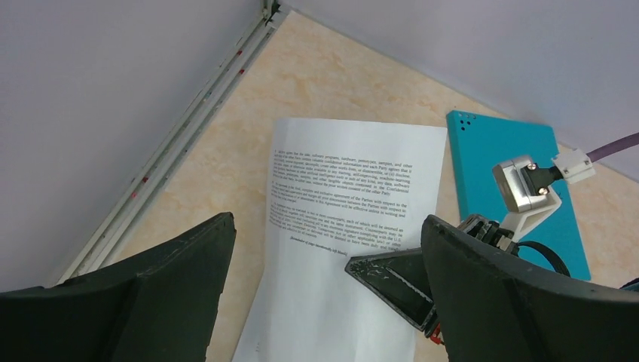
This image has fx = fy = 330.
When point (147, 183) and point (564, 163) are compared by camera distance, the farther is point (147, 183).
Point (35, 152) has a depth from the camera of 340 millimeters.
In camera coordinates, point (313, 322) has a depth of 299 millimeters.
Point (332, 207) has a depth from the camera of 293 millimeters.
